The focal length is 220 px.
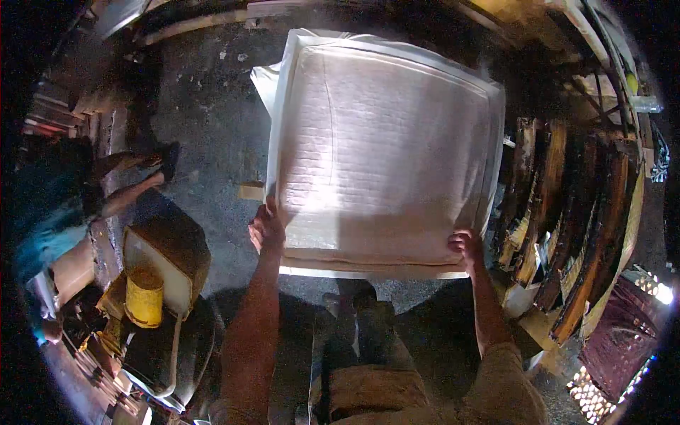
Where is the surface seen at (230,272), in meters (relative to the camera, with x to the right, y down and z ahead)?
(-0.695, 0.340, 1.127)

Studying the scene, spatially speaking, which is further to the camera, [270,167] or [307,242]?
[307,242]

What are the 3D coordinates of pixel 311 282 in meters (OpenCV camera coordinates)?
(-0.202, 0.379, 1.181)

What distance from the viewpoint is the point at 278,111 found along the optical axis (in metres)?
0.39

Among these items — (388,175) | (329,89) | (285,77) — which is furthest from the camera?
(388,175)

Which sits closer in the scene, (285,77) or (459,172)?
(285,77)

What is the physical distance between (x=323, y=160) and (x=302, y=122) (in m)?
0.10

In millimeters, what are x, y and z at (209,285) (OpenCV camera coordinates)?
(-874, 448, 1126)

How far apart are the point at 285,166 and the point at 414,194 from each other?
0.31 m

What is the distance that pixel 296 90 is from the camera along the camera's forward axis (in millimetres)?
412

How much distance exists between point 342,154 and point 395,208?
0.18 metres

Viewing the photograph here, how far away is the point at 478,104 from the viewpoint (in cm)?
45.0

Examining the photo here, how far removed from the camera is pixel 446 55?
37.6cm

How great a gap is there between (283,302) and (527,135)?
1.44 m

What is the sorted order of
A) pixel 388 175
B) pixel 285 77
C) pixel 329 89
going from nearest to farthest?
1. pixel 285 77
2. pixel 329 89
3. pixel 388 175

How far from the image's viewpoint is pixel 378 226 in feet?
1.75

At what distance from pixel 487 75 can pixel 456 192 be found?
341mm

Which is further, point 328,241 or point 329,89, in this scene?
point 328,241

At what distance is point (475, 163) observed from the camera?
503mm

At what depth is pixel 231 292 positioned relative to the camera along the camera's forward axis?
1.17 meters

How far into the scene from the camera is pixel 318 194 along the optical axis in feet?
1.63

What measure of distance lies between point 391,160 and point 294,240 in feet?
0.98

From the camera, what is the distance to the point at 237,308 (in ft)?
3.95
